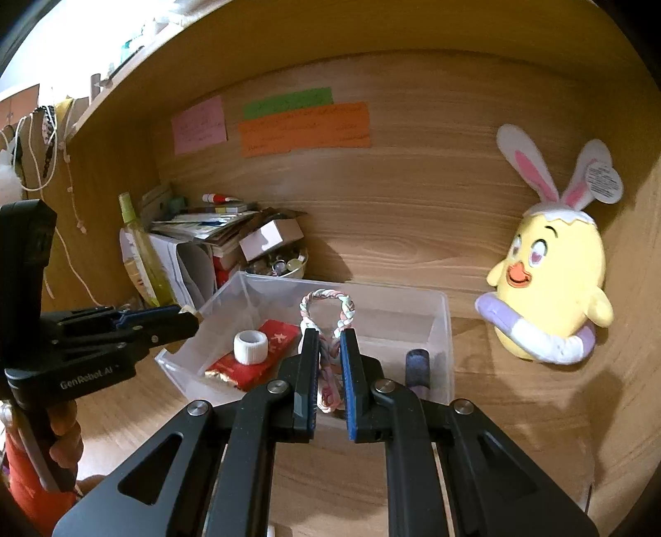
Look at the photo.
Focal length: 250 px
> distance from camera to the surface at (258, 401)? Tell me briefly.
Estimated at 7.0 centimetres.
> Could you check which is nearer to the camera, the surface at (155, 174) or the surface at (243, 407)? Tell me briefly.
The closer one is the surface at (243, 407).
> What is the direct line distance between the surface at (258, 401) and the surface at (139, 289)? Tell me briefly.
Close to 44.9 centimetres.
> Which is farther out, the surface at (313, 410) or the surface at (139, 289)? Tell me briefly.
I'd go with the surface at (139, 289).
